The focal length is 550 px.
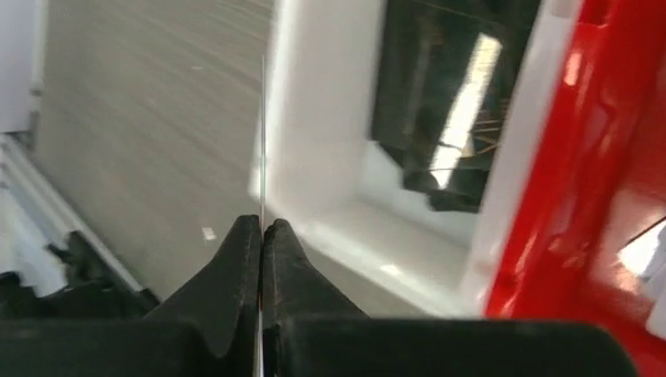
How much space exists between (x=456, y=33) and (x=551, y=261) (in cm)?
10.8

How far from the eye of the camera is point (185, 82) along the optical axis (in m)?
0.408

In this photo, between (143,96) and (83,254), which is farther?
(83,254)

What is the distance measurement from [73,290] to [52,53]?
0.247 meters

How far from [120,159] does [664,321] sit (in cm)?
42.1

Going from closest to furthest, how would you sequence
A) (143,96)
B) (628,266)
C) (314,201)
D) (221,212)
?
(628,266) < (314,201) < (221,212) < (143,96)

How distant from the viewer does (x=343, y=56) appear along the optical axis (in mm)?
262

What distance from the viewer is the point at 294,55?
9.40 inches

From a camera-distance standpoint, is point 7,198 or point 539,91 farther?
point 7,198

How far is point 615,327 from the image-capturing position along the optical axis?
0.238 meters

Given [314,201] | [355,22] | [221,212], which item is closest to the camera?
[355,22]

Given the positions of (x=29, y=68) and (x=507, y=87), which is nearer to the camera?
(x=507, y=87)

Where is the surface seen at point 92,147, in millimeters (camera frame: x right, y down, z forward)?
(-237, -40, 519)

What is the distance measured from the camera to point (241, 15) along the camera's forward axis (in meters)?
0.357

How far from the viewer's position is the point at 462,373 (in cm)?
3.3

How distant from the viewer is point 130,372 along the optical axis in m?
0.031

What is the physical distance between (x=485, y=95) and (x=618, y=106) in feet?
0.197

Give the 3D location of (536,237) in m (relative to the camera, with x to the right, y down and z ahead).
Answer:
(0.063, 0.015, 0.182)

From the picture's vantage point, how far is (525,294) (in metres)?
0.191

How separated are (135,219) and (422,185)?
307 millimetres

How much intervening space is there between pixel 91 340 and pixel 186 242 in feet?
1.390

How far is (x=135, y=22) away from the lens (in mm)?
437

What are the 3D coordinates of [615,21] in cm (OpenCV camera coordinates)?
(7.7, -4.6, 15.8)
